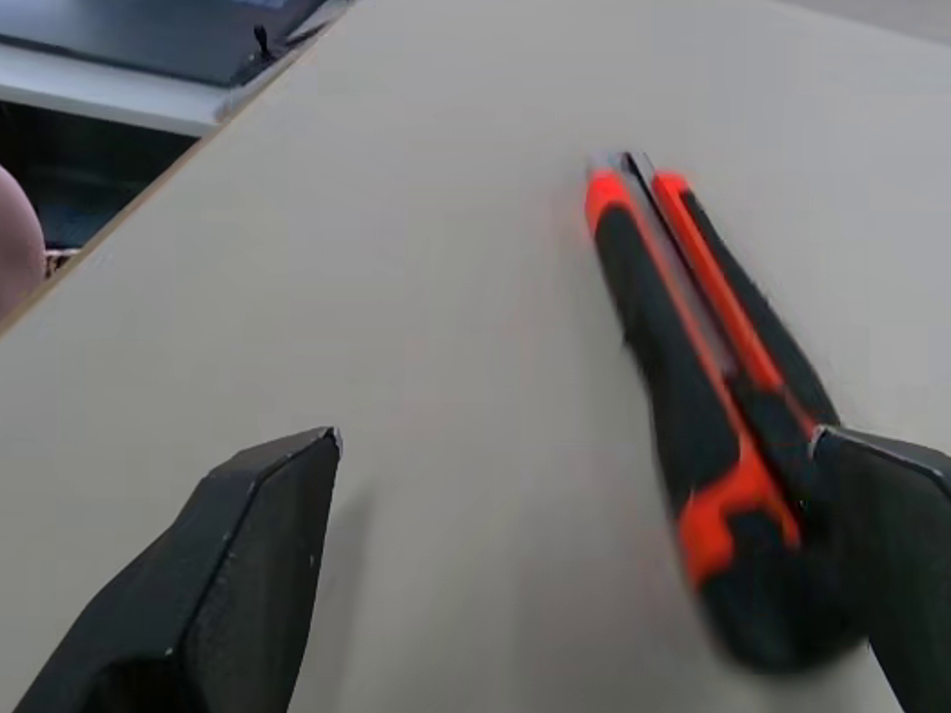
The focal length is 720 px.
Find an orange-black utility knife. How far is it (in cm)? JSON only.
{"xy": [741, 403], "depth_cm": 14.1}
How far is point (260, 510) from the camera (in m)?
0.073
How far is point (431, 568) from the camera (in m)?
0.119
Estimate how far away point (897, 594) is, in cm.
8.0
